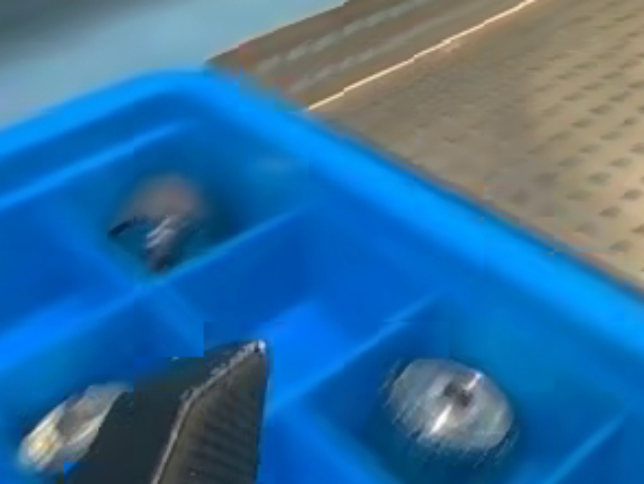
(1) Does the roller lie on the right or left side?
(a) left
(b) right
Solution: (b)
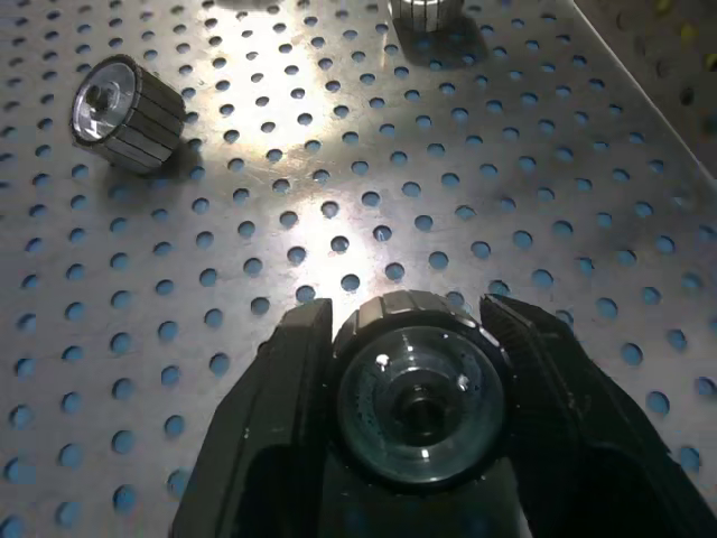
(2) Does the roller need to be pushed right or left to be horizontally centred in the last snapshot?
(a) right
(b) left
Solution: (a)
